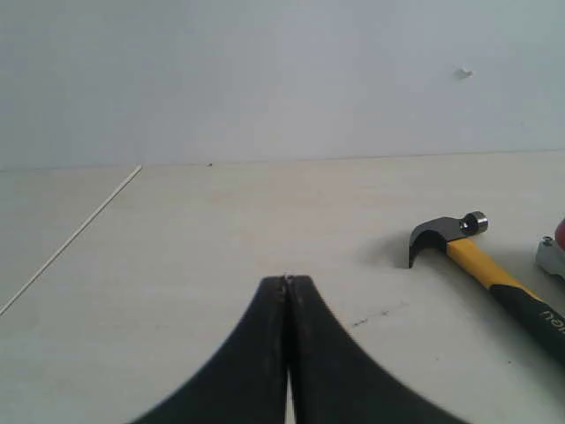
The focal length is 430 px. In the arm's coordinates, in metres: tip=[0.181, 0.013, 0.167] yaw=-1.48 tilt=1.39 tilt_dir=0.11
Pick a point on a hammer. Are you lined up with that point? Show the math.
Hammer: at (481, 266)
Spot straight below the gripper: below the image
Error right in the image ≈ 0.169 m
Error up in the image ≈ 0.224 m
Image right, in the arm's axes = (cos(yaw), sin(yaw)) = (cos(-1.48), sin(-1.48)) = (0.091, -0.996)
Image up, in the arm's axes = (-sin(yaw), cos(yaw)) = (0.996, 0.091)
Move = error right * image right + error up * image up = 0.169 * (0.091, -0.996) + 0.224 * (0.996, 0.091) = (0.238, -0.148) m
Target = tip + move = (0.181, 0.013) + (0.238, -0.148) = (0.419, -0.135) m
Length of the move = sqrt(0.238^2 + (-0.148)^2) = 0.280 m
Lined up (within 0.02 m)? 0.280 >= 0.02, so no
